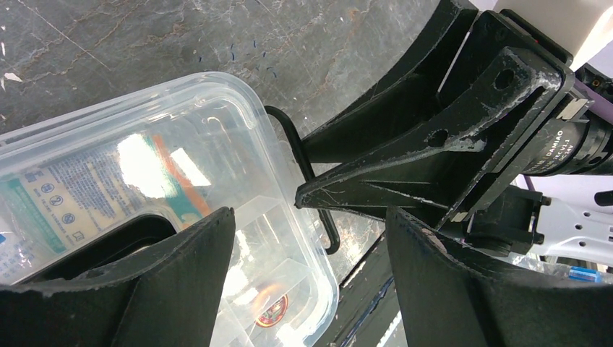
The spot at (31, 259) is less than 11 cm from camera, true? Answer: no
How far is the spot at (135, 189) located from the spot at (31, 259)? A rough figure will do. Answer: I get 8 cm.
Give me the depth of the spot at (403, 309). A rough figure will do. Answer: That's 12 cm.
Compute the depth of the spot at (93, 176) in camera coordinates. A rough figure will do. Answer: 23 cm or so.
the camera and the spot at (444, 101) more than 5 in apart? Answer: yes
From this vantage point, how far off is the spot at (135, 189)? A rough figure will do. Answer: About 24 cm from the camera.
